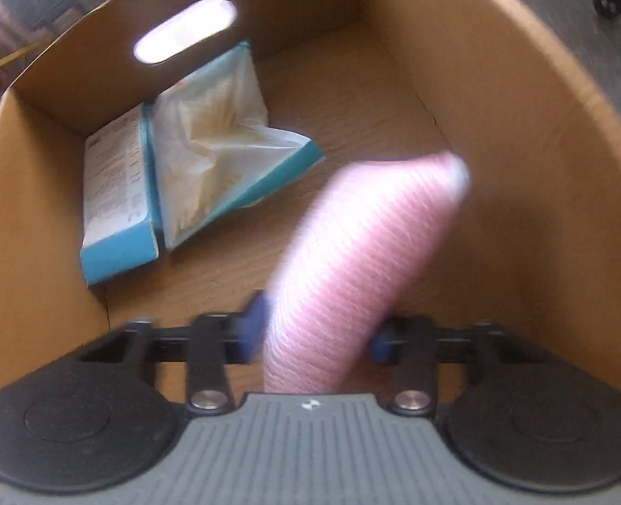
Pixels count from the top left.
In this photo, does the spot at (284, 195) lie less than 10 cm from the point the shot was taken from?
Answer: no
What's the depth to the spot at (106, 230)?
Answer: approx. 21.1 cm
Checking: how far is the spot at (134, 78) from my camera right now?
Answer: approx. 21.0 cm
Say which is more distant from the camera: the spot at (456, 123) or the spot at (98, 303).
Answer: the spot at (98, 303)
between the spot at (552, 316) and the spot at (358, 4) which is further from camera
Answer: the spot at (358, 4)
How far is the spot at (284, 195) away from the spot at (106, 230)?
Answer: approx. 12.9 cm
